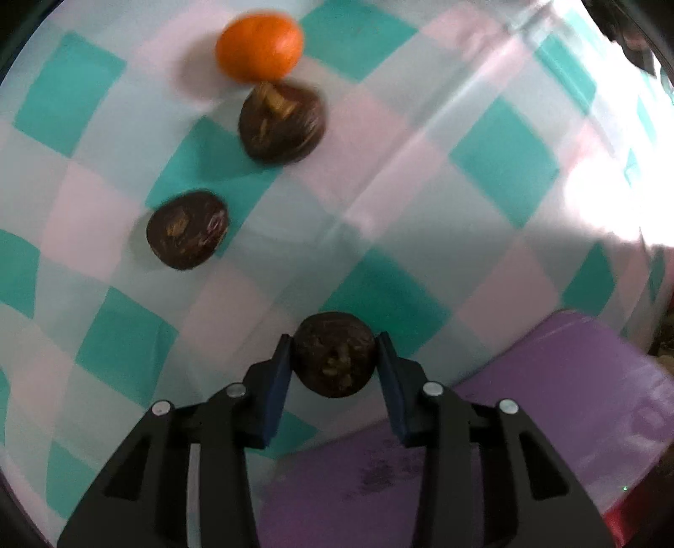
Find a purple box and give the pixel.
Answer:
(548, 400)

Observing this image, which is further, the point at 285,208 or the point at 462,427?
the point at 285,208

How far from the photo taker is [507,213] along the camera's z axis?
5.36 inches

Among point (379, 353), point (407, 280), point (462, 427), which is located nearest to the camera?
point (462, 427)

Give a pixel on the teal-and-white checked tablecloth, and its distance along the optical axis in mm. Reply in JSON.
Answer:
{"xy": [485, 176], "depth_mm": 131}

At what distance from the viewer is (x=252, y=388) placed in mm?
80

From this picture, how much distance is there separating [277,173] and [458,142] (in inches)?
4.30

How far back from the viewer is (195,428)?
61 mm

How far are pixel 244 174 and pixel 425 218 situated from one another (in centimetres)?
10.8

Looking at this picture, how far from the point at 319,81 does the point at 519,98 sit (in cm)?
14.3

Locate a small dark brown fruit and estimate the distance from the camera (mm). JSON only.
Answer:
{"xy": [334, 366], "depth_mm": 111}

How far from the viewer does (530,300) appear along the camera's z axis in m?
0.15

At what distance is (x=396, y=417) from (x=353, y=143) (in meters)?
0.13

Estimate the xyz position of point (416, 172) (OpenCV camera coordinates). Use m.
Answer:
(0.046, -0.062, 0.134)

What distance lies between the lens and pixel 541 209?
133 millimetres

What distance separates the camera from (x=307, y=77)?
0.12 meters

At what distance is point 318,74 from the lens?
0.12 m

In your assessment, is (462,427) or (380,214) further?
(380,214)

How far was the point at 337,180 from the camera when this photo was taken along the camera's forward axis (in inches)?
5.37

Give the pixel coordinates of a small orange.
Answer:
(259,47)

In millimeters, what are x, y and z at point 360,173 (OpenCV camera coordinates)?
(13, -59, 135)
